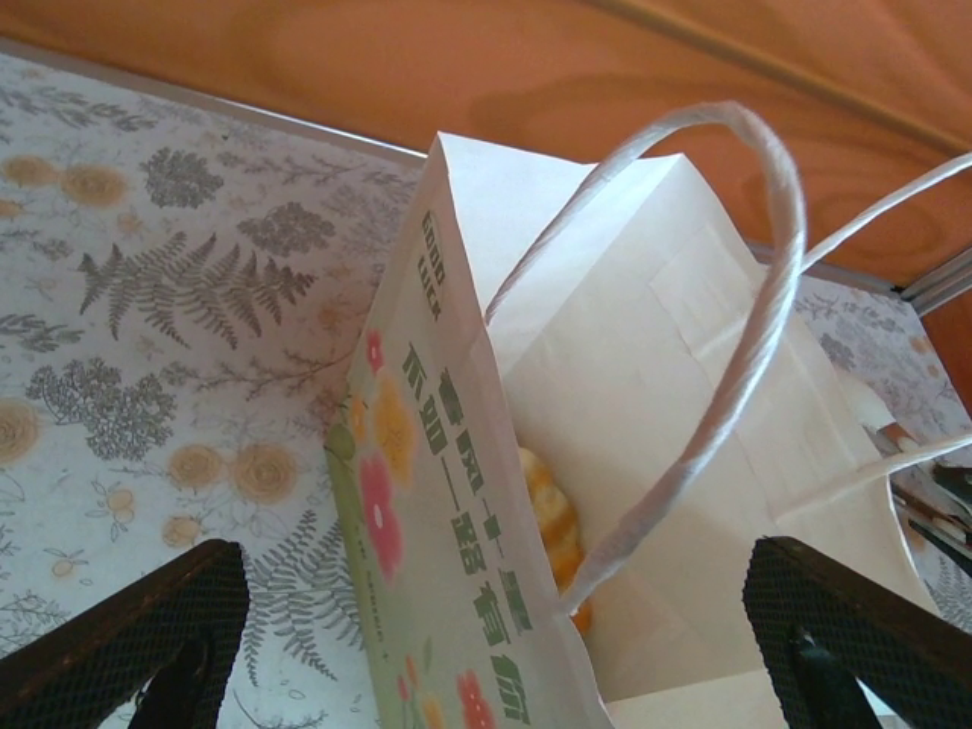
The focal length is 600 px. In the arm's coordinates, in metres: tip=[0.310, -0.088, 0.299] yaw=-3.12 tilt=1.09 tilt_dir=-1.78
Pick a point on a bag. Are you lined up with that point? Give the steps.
Bag: pixel (596, 368)
Spot straight below the gripper: (283, 694)
Error right in the picture ≈ 0.115 m
Error up in the picture ≈ 0.144 m
Picture right, in the arm's axes = (cos(yaw), sin(yaw)) = (cos(-3.12), sin(-3.12)) = (-1.000, -0.022)
Picture up, in the arm's axes = (-sin(yaw), cos(yaw)) = (0.022, -1.000)
Move = error right × picture right + error up × picture up = 0.115 × (-1.000, -0.022) + 0.144 × (0.022, -1.000) = (-0.112, -0.147) m
New position = tip + move = (0.310, -0.088) + (-0.112, -0.147) = (0.198, -0.235) m
Length of the move = √((-0.112)² + (-0.147)²) = 0.185 m
Lined up (within 0.02 m)? 0.185 ≥ 0.02, so no
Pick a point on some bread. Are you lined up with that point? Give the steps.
Bread: pixel (555, 512)
Spot straight below the gripper: (283, 694)
Error right in the picture ≈ 0.116 m
Error up in the picture ≈ 0.084 m
Picture right, in the arm's axes = (cos(yaw), sin(yaw)) = (cos(-3.12), sin(-3.12)) = (-1.000, -0.022)
Picture up, in the arm's axes = (-sin(yaw), cos(yaw)) = (0.022, -1.000)
Move = error right × picture right + error up × picture up = 0.116 × (-1.000, -0.022) + 0.084 × (0.022, -1.000) = (-0.114, -0.087) m
New position = tip + move = (0.310, -0.088) + (-0.114, -0.087) = (0.196, -0.175) m
Length of the move = √((-0.114)² + (-0.087)²) = 0.143 m
Lined up (within 0.02 m)? 0.143 ≥ 0.02, so no
